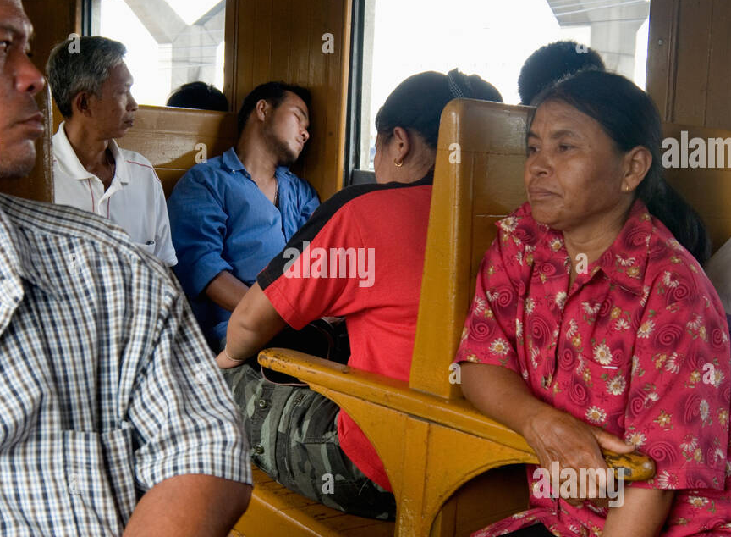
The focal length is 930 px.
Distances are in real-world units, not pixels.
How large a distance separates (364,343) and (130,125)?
1.75 metres

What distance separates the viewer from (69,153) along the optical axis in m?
3.30

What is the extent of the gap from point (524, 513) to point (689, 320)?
52cm

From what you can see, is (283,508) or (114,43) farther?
(114,43)

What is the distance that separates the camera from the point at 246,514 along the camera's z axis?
89.4 inches

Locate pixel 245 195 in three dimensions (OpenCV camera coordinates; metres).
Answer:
(-0.50, -0.31, 3.88)

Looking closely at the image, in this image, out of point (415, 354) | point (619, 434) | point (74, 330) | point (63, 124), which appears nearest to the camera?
point (74, 330)

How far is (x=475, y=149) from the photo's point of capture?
1.87 metres

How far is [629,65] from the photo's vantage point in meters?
3.79

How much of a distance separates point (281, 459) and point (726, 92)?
7.52ft

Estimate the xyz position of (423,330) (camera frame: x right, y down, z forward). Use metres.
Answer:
(0.12, 0.13, 1.95)

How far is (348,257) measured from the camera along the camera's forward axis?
6.97ft

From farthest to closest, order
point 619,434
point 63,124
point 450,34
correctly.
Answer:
1. point 450,34
2. point 63,124
3. point 619,434

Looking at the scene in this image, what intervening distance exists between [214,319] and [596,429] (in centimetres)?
225

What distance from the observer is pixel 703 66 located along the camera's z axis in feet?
11.7

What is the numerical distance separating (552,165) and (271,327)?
0.81 meters

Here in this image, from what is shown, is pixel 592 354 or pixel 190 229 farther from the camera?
pixel 190 229

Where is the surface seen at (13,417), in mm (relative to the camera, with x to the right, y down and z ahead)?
(-445, 188, 1153)

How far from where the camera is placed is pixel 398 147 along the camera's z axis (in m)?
2.37

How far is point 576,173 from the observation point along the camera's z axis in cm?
177

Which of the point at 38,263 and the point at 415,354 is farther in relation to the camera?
the point at 415,354

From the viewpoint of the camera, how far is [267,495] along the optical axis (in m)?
2.22

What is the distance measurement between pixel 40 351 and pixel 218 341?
2.18 meters
